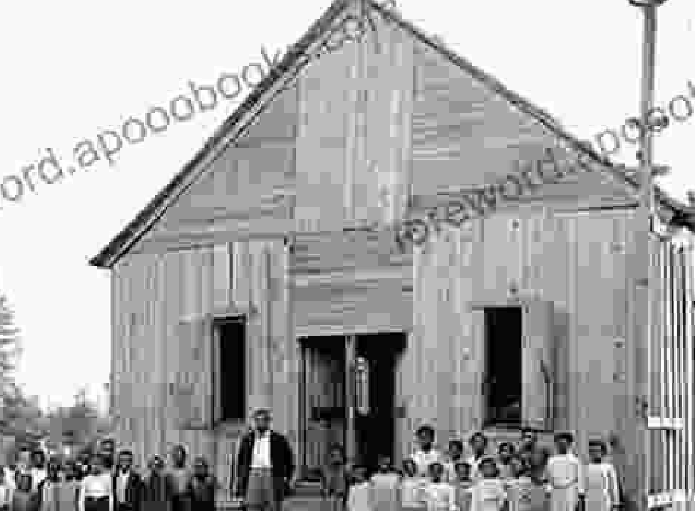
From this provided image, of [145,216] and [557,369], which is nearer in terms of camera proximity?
[557,369]

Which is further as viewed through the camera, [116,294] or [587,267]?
[116,294]

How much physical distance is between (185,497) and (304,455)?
1720 millimetres

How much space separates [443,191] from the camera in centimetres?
1760

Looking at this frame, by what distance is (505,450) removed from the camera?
52.9 ft

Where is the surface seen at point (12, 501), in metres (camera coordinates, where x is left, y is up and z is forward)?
(4.02, -2.95, 17.87)

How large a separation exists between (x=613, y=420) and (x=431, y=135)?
4.08 m

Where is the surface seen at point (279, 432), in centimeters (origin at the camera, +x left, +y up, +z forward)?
(83, -216, 1813)

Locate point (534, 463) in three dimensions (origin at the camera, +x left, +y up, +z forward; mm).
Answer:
(-1980, -2199, 15610)

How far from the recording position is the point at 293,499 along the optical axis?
18.1m

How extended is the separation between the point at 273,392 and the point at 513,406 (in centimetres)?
297

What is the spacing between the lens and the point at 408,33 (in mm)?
18048

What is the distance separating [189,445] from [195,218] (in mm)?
2930

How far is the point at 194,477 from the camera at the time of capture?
17122 mm

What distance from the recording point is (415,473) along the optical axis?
1630cm

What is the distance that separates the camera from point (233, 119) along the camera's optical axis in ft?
62.2

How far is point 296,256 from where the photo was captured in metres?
18.5

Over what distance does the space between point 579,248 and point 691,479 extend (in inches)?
148

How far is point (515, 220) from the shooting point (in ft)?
56.1

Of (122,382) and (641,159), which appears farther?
(122,382)

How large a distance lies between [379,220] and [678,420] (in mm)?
4345
